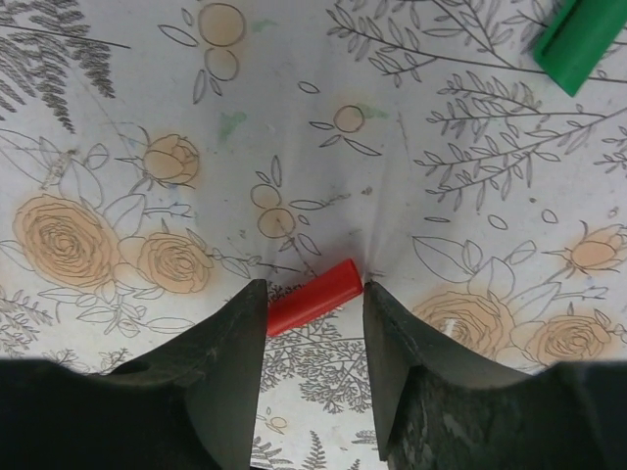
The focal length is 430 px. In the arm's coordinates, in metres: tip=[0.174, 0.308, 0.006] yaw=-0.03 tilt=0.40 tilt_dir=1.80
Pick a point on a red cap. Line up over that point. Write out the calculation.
Red cap: at (335, 288)
Spot straight below the gripper: (314, 289)
Gap right in the image ≈ 0.008 m
Gap up in the image ≈ 0.002 m
Image right, in the arm's axes = (cos(yaw), sin(yaw)) = (cos(-0.03), sin(-0.03)) = (1.000, -0.030)
Image up, in the arm's axes = (-sin(yaw), cos(yaw)) = (0.030, 1.000)
Move = gap right × image right + gap up × image up = 0.008 × (1.000, -0.030) + 0.002 × (0.030, 1.000) = (0.008, 0.002) m
Goal = tip + move = (0.174, 0.308) + (0.008, 0.002) = (0.182, 0.310) m
Length of the move = √(0.008² + 0.002²) = 0.008 m
Lined up to begin with (within 0.02 m)? 0.008 < 0.02, so yes
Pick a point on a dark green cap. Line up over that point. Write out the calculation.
Dark green cap: at (574, 43)
Spot straight below the gripper: (314, 289)
Gap right in the image ≈ 0.064 m
Gap up in the image ≈ 0.079 m
Image right, in the arm's axes = (cos(yaw), sin(yaw)) = (cos(-0.03), sin(-0.03)) = (1.000, -0.030)
Image up, in the arm's axes = (-sin(yaw), cos(yaw)) = (0.030, 1.000)
Move = gap right × image right + gap up × image up = 0.064 × (1.000, -0.030) + 0.079 × (0.030, 1.000) = (0.066, 0.077) m
Goal = tip + move = (0.174, 0.308) + (0.066, 0.077) = (0.240, 0.385) m
Length of the move = √(0.066² + 0.077²) = 0.101 m
Lined up to begin with (within 0.02 m)? 0.101 ≥ 0.02, so no
